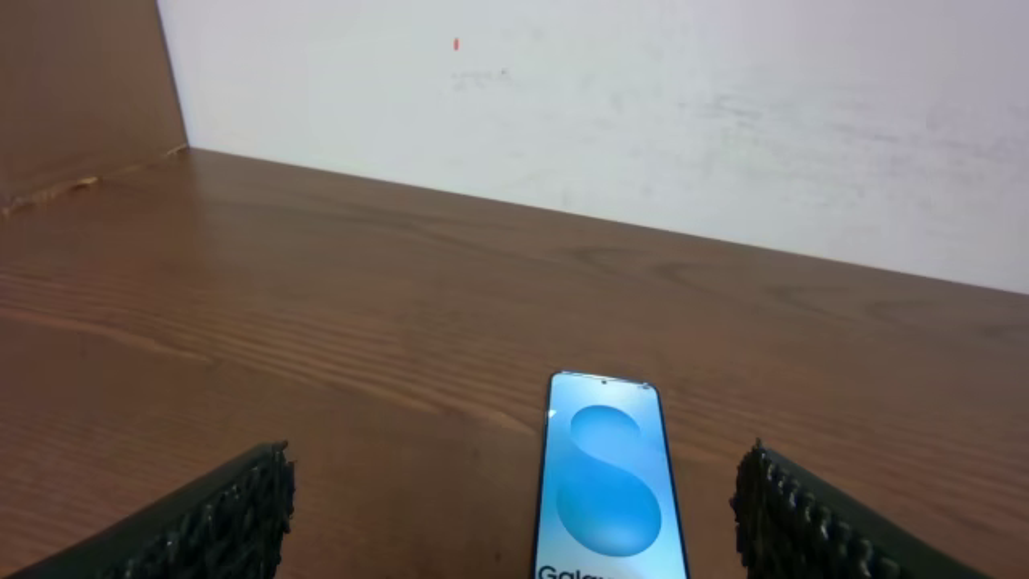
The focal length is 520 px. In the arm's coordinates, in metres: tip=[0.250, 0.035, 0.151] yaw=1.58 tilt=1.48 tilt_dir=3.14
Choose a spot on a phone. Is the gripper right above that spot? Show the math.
Phone: at (611, 481)
Going straight down, the gripper lands: below the picture
Error right in the picture ≈ 0.071 m
Error up in the picture ≈ 0.127 m
Picture right, in the arm's axes = (cos(yaw), sin(yaw)) = (cos(1.58), sin(1.58)) = (-0.009, 1.000)
Picture up, in the arm's axes = (-sin(yaw), cos(yaw)) = (-1.000, -0.009)
Move = error right × picture right + error up × picture up = 0.071 × (-0.009, 1.000) + 0.127 × (-1.000, -0.009) = (-0.128, 0.070) m
Target = tip + move = (0.250, 0.035) + (-0.128, 0.070) = (0.122, 0.105) m
Length of the move = √((-0.128)² + 0.070²) = 0.146 m
Lined up (within 0.02 m)? 0.146 ≥ 0.02, so no
